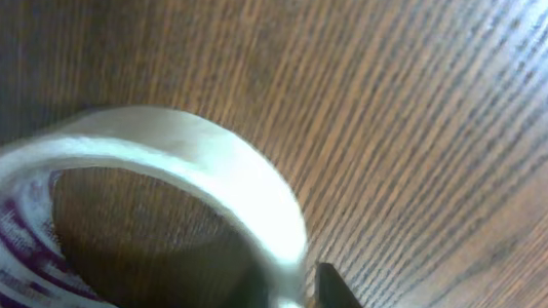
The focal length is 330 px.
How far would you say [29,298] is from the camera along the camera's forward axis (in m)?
0.110

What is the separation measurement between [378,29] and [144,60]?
0.060 meters

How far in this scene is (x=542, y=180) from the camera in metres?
0.088

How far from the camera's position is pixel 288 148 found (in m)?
0.093

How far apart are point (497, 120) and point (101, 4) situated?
10.5 cm

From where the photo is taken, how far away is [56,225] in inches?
4.43

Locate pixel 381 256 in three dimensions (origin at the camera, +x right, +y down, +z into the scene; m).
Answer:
(0.034, 0.032, 0.104)

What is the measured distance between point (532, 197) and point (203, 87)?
0.097 metres

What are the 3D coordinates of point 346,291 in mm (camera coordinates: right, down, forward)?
(16, 31, 73)

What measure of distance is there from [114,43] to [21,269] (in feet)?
0.257

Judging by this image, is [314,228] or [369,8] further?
[314,228]

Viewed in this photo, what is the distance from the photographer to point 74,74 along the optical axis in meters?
0.092

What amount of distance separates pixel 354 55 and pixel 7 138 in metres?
0.102

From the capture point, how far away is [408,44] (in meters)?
0.079

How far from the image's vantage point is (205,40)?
3.33 inches

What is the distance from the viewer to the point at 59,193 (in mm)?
107

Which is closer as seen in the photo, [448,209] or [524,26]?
[524,26]

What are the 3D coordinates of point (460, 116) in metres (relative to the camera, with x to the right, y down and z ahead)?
(0.049, -0.010, 0.084)

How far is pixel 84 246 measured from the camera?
11.5 cm

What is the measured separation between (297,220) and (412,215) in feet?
0.113
